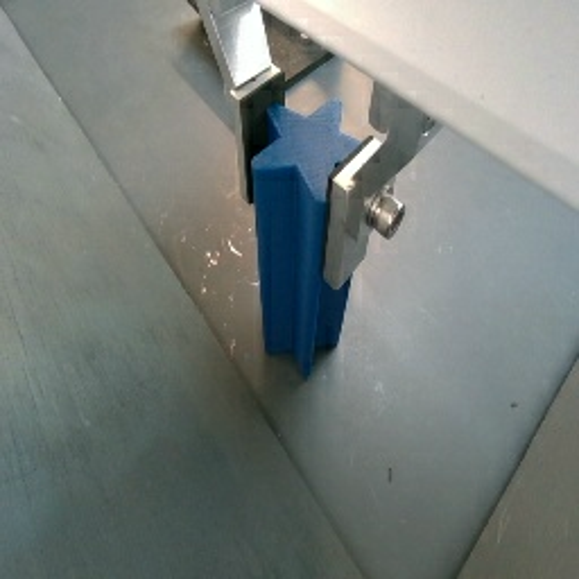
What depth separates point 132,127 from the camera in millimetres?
278

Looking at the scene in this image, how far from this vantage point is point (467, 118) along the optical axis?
0.217 feet

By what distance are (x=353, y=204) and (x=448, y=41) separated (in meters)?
0.046

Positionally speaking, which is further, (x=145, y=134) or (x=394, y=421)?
(x=145, y=134)

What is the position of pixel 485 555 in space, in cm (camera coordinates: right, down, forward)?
(8.8, 8.7, 15.3)

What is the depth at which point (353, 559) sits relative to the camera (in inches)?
6.35

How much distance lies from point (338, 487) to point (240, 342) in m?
0.078

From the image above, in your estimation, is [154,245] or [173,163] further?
[173,163]

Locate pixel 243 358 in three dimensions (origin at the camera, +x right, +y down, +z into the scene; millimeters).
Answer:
(-23, 29, 201)

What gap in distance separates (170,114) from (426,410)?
0.817ft

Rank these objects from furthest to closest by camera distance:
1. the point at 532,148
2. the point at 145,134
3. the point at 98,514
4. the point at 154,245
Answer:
the point at 145,134, the point at 154,245, the point at 98,514, the point at 532,148

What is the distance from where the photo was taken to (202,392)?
16.2 centimetres

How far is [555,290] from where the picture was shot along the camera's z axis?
8.73 inches

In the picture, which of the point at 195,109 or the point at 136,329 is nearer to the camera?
the point at 136,329

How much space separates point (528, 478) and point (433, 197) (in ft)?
0.476

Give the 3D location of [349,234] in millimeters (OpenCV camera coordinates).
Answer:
(22, -13, 115)

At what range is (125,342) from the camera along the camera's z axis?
15.2 cm

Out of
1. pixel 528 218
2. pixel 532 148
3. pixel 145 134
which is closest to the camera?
pixel 532 148

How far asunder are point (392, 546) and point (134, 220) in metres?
0.197

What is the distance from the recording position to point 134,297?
0.571 ft

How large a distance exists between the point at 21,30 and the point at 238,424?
36.4 centimetres

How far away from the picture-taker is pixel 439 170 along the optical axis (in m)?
0.263

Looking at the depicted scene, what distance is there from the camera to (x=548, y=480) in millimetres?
160
